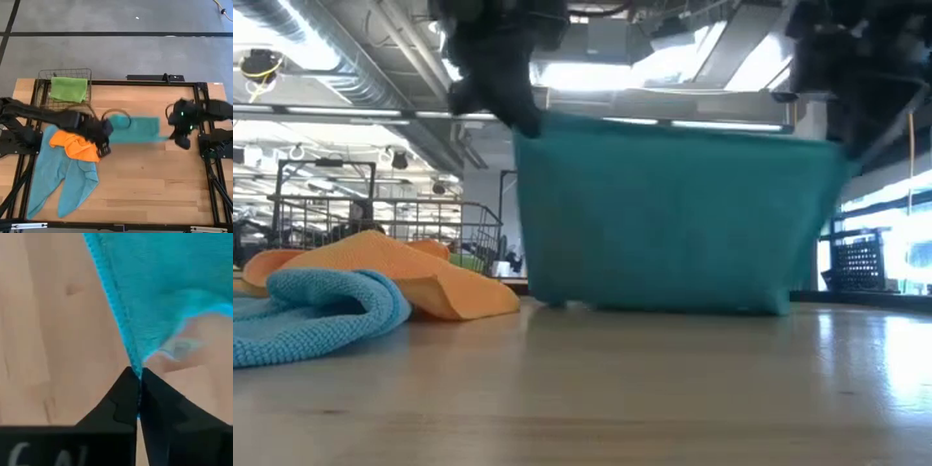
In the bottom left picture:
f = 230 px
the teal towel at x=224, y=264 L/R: right
